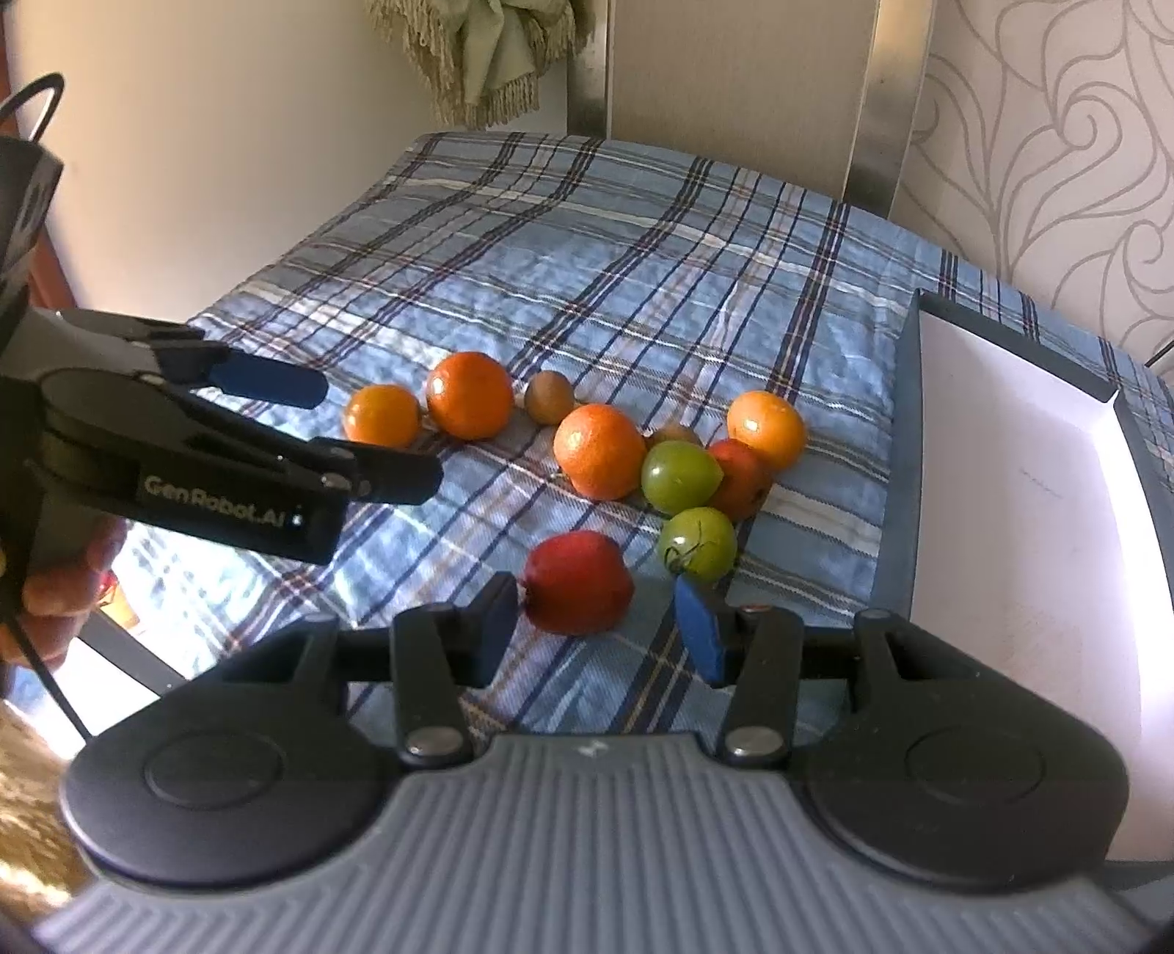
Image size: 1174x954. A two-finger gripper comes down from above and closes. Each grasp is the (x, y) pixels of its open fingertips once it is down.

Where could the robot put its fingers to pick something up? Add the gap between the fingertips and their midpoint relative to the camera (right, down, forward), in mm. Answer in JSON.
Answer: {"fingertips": [[421, 395], [516, 429]], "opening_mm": 53, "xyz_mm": [-58, -18, 241]}

